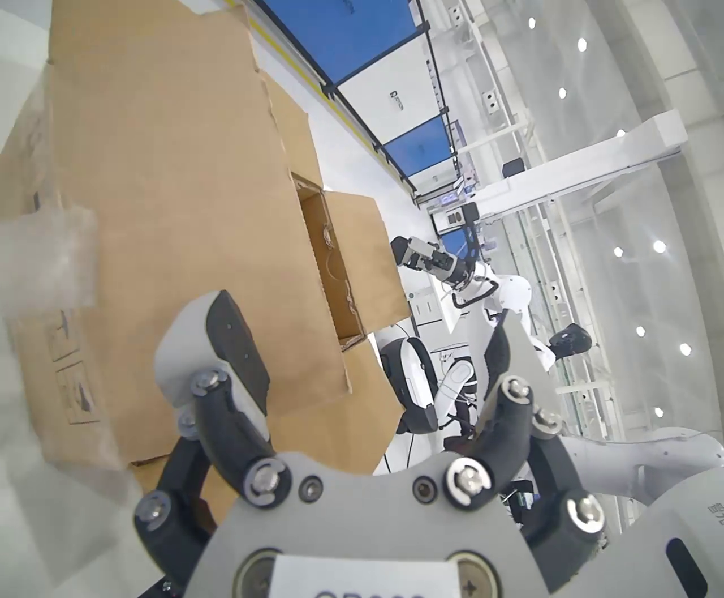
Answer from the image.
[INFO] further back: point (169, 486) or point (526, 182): point (526, 182)
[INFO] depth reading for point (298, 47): 7 ft
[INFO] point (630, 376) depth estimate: 16 ft
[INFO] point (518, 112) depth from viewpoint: 16 ft
